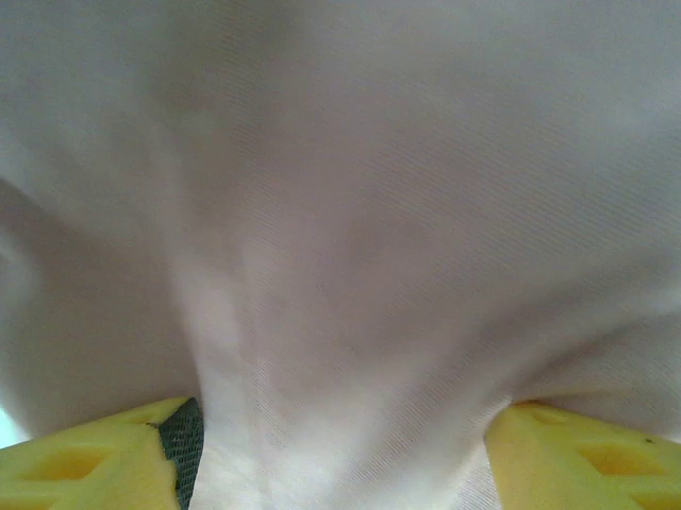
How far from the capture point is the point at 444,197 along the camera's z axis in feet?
0.263

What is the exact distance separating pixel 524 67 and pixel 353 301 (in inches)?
2.16

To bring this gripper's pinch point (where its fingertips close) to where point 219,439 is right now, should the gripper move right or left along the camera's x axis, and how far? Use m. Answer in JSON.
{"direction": "left", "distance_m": 0.034}

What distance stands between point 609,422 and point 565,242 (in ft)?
0.126

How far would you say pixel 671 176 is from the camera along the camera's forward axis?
69mm

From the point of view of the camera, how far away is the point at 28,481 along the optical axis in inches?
2.37

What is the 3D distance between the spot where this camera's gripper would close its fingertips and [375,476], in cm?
2.2

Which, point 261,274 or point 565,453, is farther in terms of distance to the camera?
point 261,274

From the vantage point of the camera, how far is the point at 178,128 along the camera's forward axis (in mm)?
89

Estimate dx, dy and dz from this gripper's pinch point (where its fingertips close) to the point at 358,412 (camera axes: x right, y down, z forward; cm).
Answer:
(0.4, 0.2, 0.7)

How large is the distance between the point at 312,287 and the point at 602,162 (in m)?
0.061

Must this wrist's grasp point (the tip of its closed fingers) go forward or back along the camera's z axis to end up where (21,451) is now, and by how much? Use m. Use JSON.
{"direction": "back", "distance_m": 0.025}

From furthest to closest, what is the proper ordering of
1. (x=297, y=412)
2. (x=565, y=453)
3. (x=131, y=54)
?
1. (x=297, y=412)
2. (x=131, y=54)
3. (x=565, y=453)

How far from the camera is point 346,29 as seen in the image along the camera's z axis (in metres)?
0.074

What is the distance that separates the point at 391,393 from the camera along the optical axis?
96 mm

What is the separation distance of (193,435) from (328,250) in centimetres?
5.0

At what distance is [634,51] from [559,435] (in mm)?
64

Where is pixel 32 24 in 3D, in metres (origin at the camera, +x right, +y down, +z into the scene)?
(-0.066, -0.050, 0.089)

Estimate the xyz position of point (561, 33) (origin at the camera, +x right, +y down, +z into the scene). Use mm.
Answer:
(35, -36, 66)

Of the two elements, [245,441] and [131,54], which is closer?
[131,54]

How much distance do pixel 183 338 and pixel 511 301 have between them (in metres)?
0.078

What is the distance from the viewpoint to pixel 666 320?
7.7 centimetres

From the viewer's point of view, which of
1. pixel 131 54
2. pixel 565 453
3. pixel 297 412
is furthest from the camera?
pixel 297 412

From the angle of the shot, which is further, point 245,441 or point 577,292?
point 245,441

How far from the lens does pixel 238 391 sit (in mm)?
108

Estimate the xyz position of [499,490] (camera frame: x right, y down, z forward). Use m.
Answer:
(0.033, 0.048, 0.087)

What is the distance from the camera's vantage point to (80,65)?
90mm
